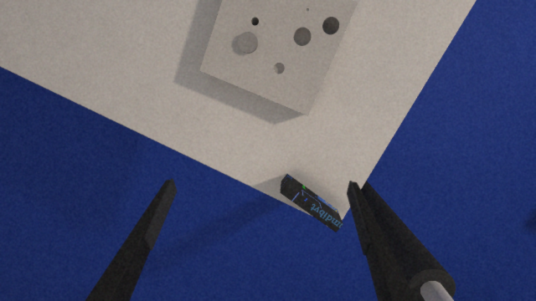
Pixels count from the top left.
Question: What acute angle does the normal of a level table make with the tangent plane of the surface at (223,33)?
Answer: 90°

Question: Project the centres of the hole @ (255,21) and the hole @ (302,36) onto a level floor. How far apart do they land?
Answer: 0.08 m

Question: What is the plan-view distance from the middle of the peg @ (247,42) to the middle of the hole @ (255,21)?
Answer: 0.03 m

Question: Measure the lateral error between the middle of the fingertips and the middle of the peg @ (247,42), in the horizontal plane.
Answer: 0.14 m

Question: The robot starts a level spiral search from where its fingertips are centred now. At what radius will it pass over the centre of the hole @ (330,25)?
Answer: 0.17 m

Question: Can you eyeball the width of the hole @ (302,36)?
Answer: 0.03 m

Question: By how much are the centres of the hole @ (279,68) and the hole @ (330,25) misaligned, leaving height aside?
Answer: 0.10 m

